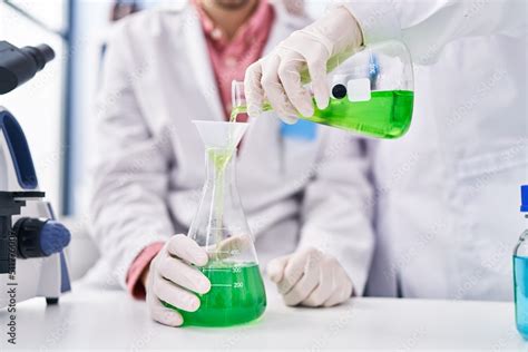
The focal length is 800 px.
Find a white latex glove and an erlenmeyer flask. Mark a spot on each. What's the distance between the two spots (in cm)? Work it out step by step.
White latex glove: at (296, 60), depth ≈ 96.8 cm
Erlenmeyer flask: at (224, 235), depth ≈ 98.6 cm
Gap across the image ≈ 23.0 cm
Depth gap = 98.6 - 96.8 = 1.8 cm
Straight-line distance = √(gap across the image² + depth gap²) = √(23.0² + 1.8²) = 23.1 cm
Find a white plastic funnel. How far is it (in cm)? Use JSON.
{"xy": [221, 133], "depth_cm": 94.8}
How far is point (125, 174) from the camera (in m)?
1.39
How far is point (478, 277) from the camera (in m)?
1.26
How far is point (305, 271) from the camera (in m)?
1.08
